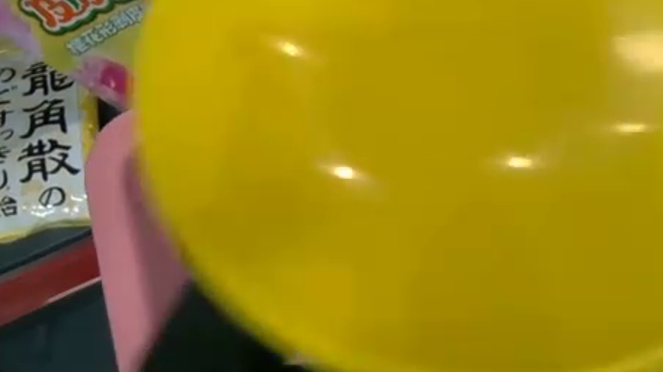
1. farther from camera: the surface at (87, 255) than the surface at (133, 37)?
Options: No | Yes
Yes
2. farther from camera: the surface at (51, 366) than the surface at (57, 271)?
Options: Yes | No
Yes
3. farther from camera: the surface at (143, 295) than the surface at (71, 227)?
Options: Yes | No
No
4. Quick sanity check: the surface at (10, 227) more than 26 cm out from the camera?
Options: Yes | No
Yes
5. Estimate the real-world distance between the surface at (87, 255) and the surface at (57, 271).
Options: 3 cm | 9 cm | 16 cm | 5 cm
3 cm
